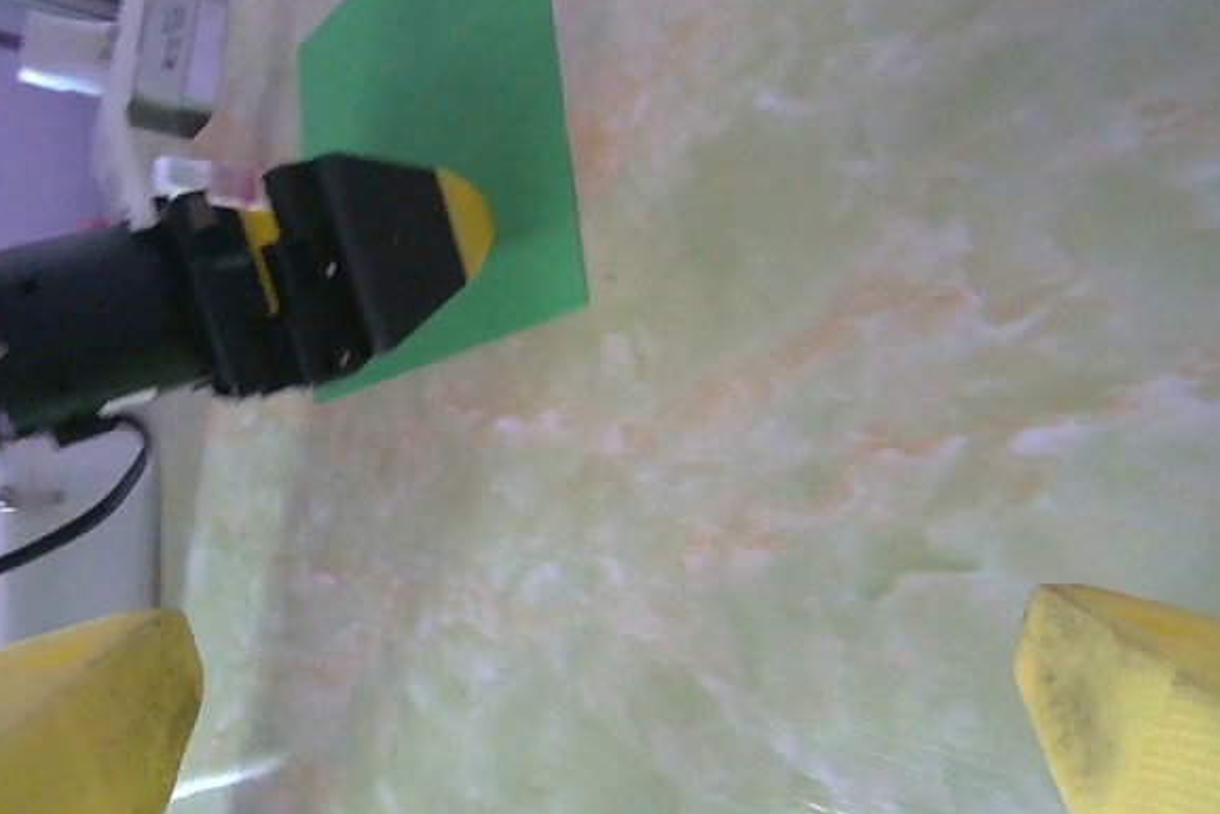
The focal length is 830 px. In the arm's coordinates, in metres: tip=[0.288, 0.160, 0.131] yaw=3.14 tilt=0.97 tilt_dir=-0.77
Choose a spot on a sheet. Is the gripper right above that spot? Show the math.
Sheet: at (459, 39)
Spot straight below the gripper: (1015, 545)
Gap right in the image: about -0.189 m
Gap up in the image: about 0.192 m
Image right, in the arm's axes = (cos(yaw), sin(yaw)) = (cos(3.14), sin(3.14)) = (-1.000, 0.002)
Image up, in the arm's axes = (-sin(yaw), cos(yaw)) = (-0.002, -1.000)
Move = gap right * image right + gap up * image up = -0.189 * (-1.000, 0.002) + 0.192 * (-0.002, -1.000) = (0.189, -0.192) m
New position = tip + move = (0.288, 0.160) + (0.189, -0.192) = (0.477, -0.032) m
Distance to move = sqrt(0.189^2 + (-0.192)^2) = 0.269 m
Lined up (within 0.02 m)? 0.269 >= 0.02, so no
